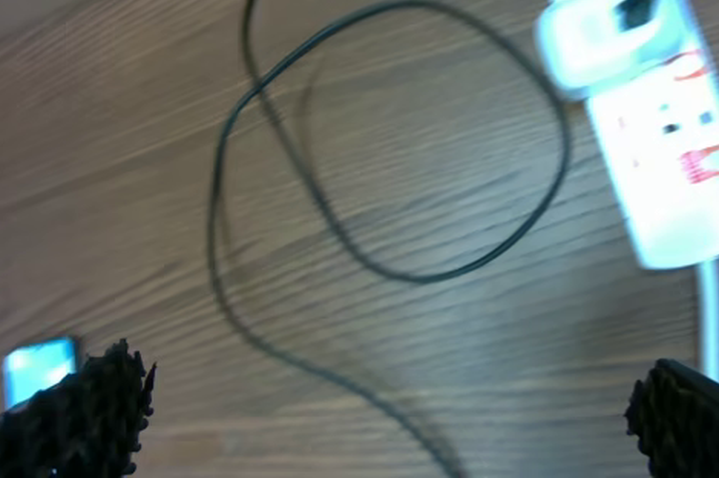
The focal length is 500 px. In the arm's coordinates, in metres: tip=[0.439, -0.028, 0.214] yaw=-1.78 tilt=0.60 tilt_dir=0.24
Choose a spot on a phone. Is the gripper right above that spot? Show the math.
Phone: at (39, 363)
Spot straight below the gripper: (511, 292)
Gap right in the picture ≈ -0.384 m
Gap up in the picture ≈ -0.069 m
Picture right, in the arm's axes = (cos(yaw), sin(yaw)) = (cos(-1.78), sin(-1.78)) = (-0.208, -0.978)
Picture up, in the arm's axes = (-sin(yaw), cos(yaw)) = (0.978, -0.208)
Move = gap right × picture right + gap up × picture up = -0.384 × (-0.208, -0.978) + (-0.069) × (0.978, -0.208) = (0.012, 0.390) m
Goal = tip + move = (0.439, -0.028) + (0.012, 0.390) = (0.451, 0.362) m
Distance to move = √(0.012² + 0.390²) = 0.390 m
Lined up (within 0.02 m)? 0.390 ≥ 0.02, so no
